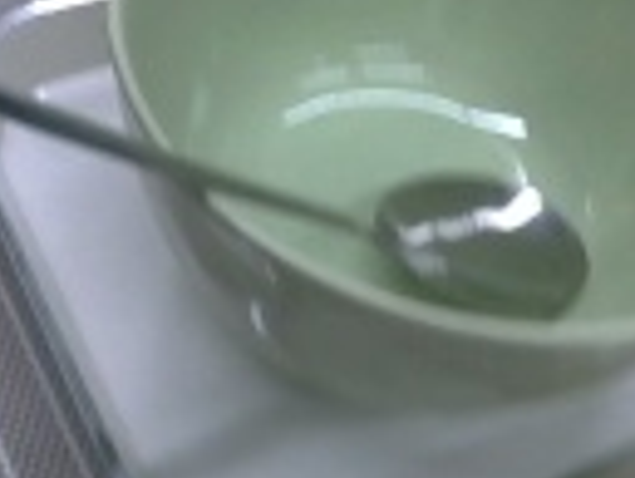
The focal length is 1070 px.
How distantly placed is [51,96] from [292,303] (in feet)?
0.382

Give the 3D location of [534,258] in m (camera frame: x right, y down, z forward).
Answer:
(0.042, 0.004, 0.218)

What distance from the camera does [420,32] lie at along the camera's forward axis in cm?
23.7

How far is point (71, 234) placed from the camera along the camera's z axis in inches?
8.80

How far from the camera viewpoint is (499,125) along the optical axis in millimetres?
242

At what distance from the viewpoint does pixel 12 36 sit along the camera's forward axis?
234 millimetres

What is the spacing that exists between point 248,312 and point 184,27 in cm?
5.9

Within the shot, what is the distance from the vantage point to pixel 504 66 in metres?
0.238

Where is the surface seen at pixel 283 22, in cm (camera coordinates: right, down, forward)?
(-0.8, -4.5, 22.1)

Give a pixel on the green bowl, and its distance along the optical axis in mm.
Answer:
[479, 71], 239 mm

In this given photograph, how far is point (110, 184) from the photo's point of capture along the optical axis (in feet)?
0.766

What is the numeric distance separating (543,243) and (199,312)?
2.78 inches

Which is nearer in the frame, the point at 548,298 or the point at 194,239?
the point at 194,239

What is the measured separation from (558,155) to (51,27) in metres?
0.116

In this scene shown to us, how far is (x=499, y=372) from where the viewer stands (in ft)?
0.517

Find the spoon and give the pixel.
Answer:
[135,145]

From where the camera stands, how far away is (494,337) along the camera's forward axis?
5.68 inches
